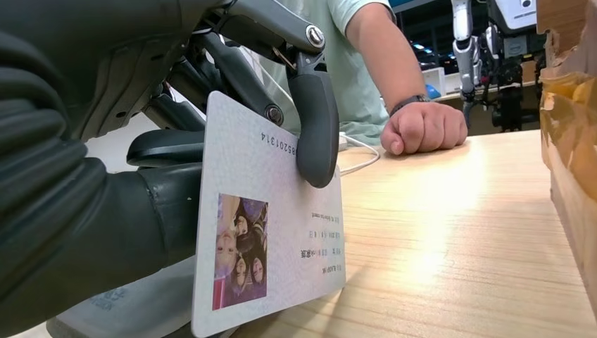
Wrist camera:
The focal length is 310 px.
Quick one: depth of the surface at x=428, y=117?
13.6 inches.
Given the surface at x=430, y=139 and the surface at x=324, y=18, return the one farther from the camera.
The surface at x=324, y=18.
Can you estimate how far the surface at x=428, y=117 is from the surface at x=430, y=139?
1.0 inches.
